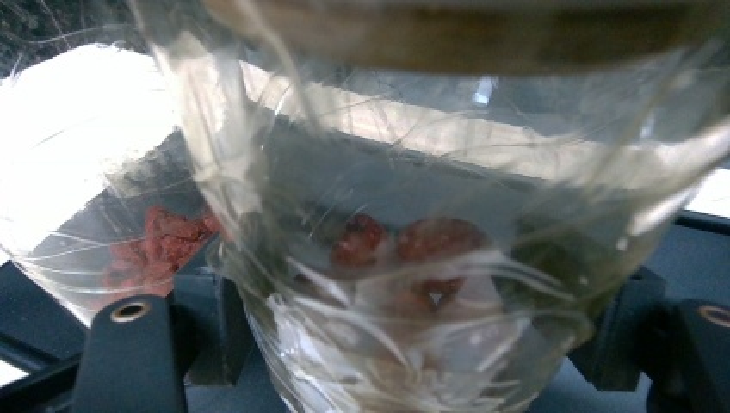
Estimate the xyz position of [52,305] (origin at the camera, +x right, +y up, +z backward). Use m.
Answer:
(-0.142, -0.045, -0.169)

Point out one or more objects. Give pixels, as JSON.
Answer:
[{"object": "jar", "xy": [412, 214]}]

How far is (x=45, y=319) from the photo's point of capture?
0.539 ft

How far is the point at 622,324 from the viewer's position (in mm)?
67

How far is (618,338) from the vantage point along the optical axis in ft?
0.221

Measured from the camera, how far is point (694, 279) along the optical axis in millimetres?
185

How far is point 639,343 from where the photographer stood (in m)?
0.067

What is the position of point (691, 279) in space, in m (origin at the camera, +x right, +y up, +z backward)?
(0.163, -0.036, -0.185)

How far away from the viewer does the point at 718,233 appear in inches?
8.11

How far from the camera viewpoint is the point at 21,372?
0.159 meters

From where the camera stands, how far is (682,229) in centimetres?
20.6
